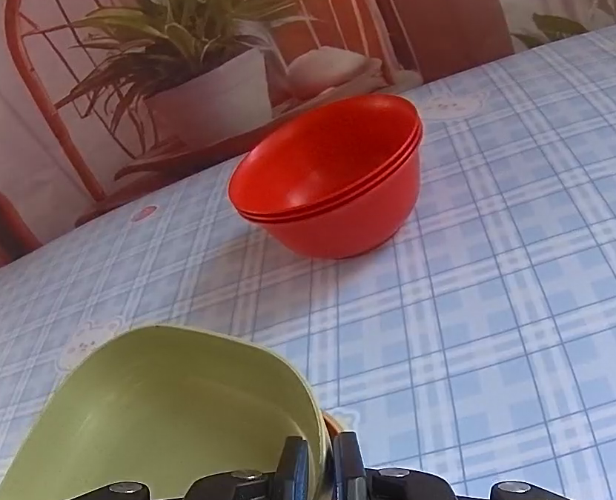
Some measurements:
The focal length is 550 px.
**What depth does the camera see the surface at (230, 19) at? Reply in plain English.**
The surface at (230, 19) sits about 55.4 centimetres away.

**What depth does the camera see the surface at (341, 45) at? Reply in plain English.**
The surface at (341, 45) sits about 58.2 centimetres away.

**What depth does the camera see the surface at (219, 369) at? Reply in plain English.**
The surface at (219, 369) sits about 19.4 centimetres away.

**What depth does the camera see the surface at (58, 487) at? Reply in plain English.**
The surface at (58, 487) sits about 18.1 centimetres away.

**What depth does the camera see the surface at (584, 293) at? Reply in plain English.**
The surface at (584, 293) sits about 23.2 centimetres away.

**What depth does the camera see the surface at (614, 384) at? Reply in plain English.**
The surface at (614, 384) sits about 19.2 centimetres away.

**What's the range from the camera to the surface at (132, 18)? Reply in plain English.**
Around 54.8 centimetres.

